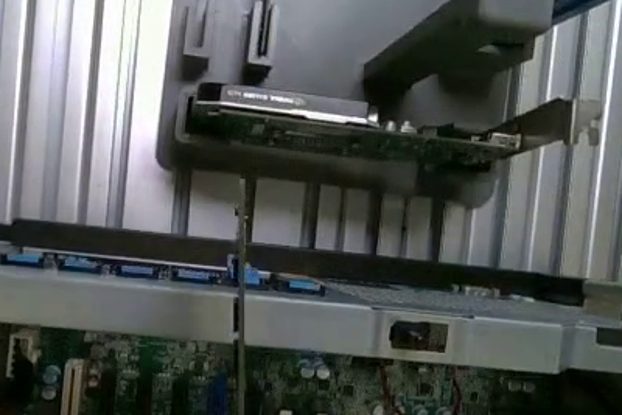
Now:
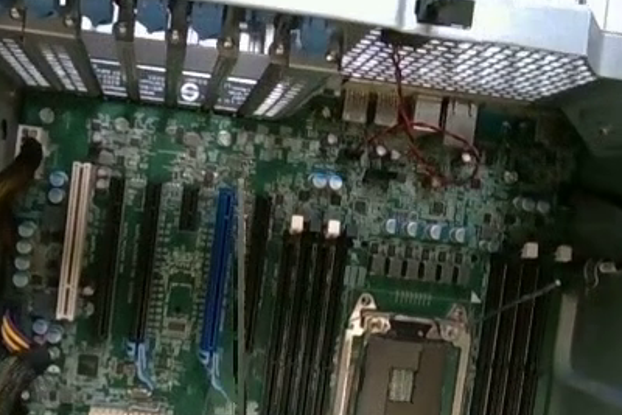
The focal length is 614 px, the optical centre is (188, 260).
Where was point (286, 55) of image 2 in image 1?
hidden
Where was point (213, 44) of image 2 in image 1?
hidden
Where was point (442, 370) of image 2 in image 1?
out of view
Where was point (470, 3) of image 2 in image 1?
[444, 328]
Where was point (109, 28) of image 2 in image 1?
hidden
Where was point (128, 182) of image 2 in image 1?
[120, 374]
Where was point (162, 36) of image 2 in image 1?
hidden
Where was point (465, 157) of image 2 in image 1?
hidden
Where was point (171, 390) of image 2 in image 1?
out of view
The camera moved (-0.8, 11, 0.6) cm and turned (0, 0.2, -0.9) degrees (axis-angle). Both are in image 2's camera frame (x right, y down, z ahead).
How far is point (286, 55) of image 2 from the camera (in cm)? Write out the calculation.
Match in image 1: hidden, so can't triangulate
Estimated depth ≈ 24.1 cm
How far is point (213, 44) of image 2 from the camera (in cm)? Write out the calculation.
Match in image 1: hidden, so can't triangulate
Estimated depth ≈ 24.0 cm
